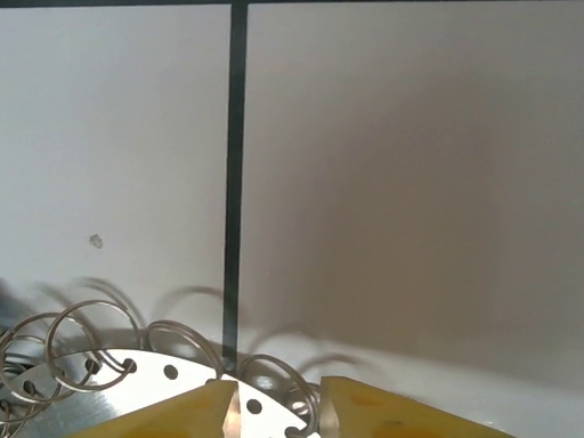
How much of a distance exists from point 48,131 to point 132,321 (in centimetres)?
5.3

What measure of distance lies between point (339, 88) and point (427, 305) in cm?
5.2

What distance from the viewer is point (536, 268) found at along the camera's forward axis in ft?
0.319

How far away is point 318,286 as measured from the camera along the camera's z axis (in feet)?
0.349

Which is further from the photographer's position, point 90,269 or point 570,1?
point 90,269

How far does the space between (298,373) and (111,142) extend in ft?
0.241

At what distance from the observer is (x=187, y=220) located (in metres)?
0.109

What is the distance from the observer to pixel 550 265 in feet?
0.317

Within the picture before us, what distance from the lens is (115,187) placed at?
4.37 inches

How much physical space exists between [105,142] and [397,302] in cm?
8.0

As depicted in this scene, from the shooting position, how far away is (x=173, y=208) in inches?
4.30

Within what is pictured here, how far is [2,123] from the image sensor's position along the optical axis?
114 millimetres

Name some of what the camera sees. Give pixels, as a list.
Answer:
- wide flat grey metal keyring (135, 395)

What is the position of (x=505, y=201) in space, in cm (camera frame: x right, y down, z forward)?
(4.5, -0.4, 9.6)

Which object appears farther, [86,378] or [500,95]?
[86,378]

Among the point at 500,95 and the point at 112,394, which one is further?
the point at 112,394

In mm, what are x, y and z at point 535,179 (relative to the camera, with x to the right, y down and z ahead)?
(50, -8, 94)

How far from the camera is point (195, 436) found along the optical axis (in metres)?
0.066
